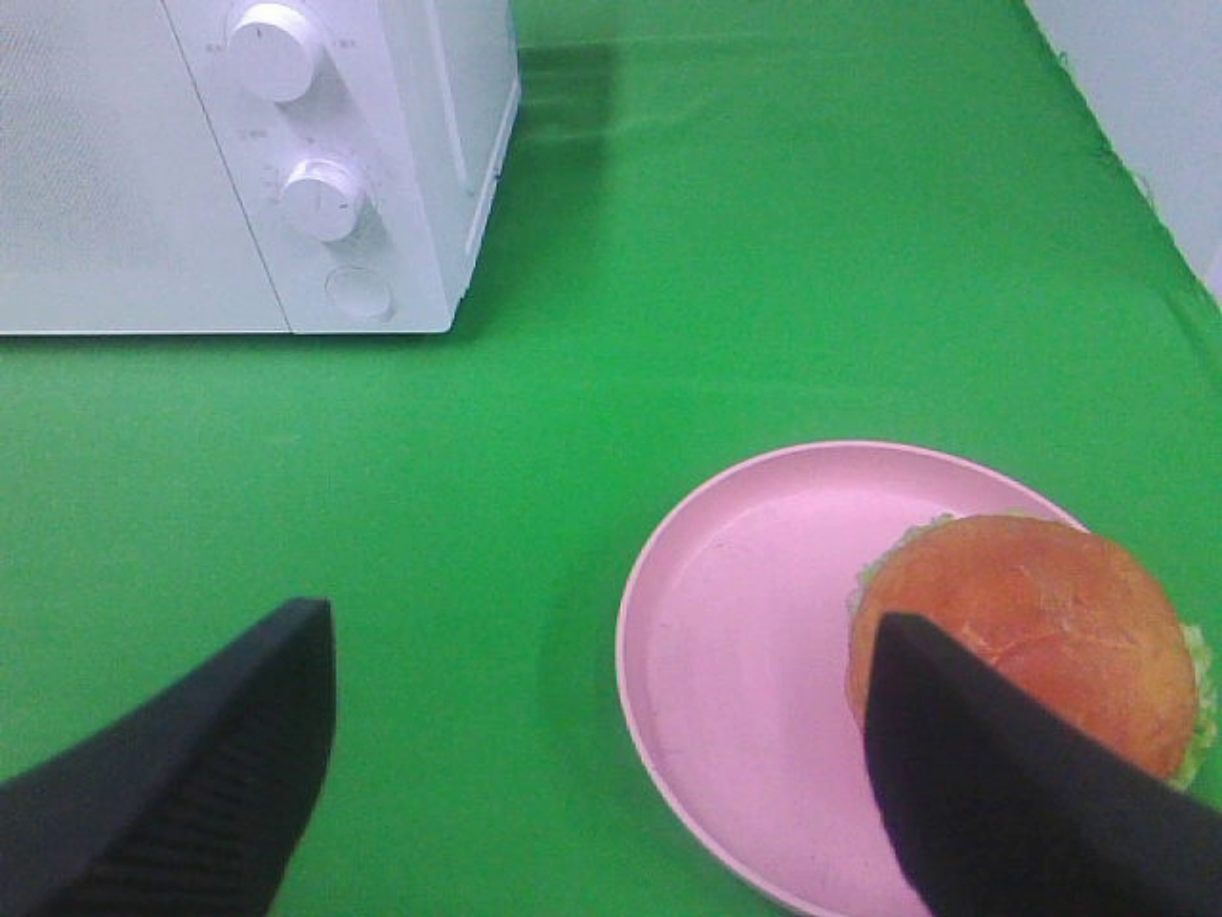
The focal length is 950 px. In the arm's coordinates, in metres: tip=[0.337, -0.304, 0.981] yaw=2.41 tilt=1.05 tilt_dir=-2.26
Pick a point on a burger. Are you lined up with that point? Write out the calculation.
Burger: at (1030, 633)
Going straight down, the gripper lands: below the picture
Offset right in the picture ≈ 0.118 m
Offset up in the picture ≈ 0.080 m
Picture right, in the arm's axes = (cos(yaw), sin(yaw)) = (cos(2.41), sin(2.41)) = (-0.744, 0.668)
Picture up, in the arm's axes = (-sin(yaw), cos(yaw)) = (-0.668, -0.744)
Move = offset right * picture right + offset up * picture up = 0.118 * (-0.744, 0.668) + 0.080 * (-0.668, -0.744) = (-0.141, 0.019) m
Target = tip + move = (0.337, -0.304) + (-0.141, 0.019) = (0.196, -0.285) m
Distance to move = sqrt((-0.141)^2 + 0.019^2) = 0.142 m
Lined up (within 0.02 m)? 0.142 >= 0.02, so no
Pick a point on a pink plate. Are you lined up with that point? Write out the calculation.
Pink plate: at (762, 650)
Going straight down, the gripper lands: below the picture
Offset right in the picture ≈ 0.053 m
Offset up in the picture ≈ 0.125 m
Picture right, in the arm's axes = (cos(yaw), sin(yaw)) = (cos(2.41), sin(2.41)) = (-0.744, 0.668)
Picture up, in the arm's axes = (-sin(yaw), cos(yaw)) = (-0.668, -0.744)
Move = offset right * picture right + offset up * picture up = 0.053 * (-0.744, 0.668) + 0.125 * (-0.668, -0.744) = (-0.123, -0.058) m
Target = tip + move = (0.337, -0.304) + (-0.123, -0.058) = (0.214, -0.362) m
Distance to move = sqrt((-0.123)^2 + (-0.058)^2) = 0.136 m
Lined up (within 0.02 m)? 0.136 >= 0.02, so no
